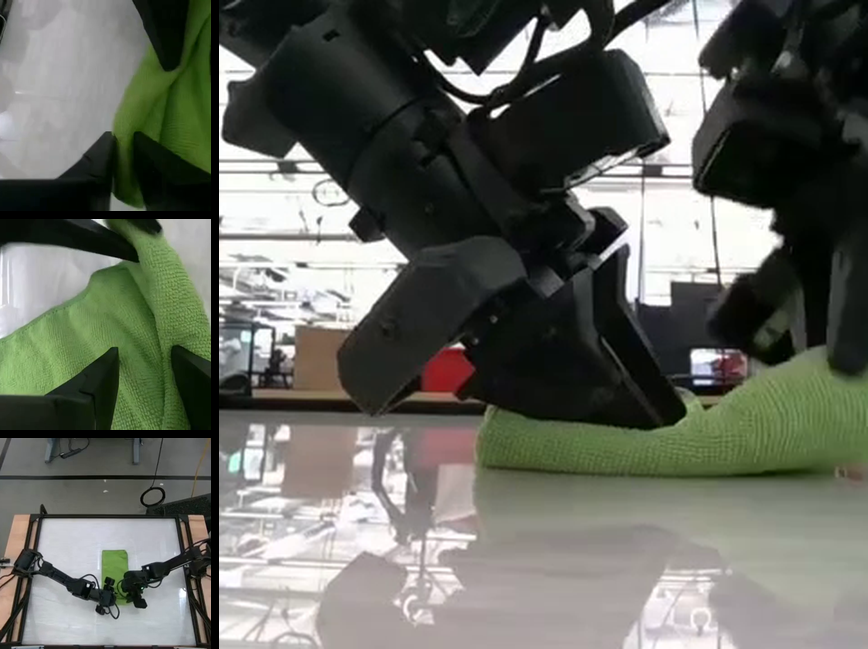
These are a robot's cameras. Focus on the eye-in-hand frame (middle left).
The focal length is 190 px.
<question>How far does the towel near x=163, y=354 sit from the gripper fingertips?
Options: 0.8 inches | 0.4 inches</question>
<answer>0.4 inches</answer>
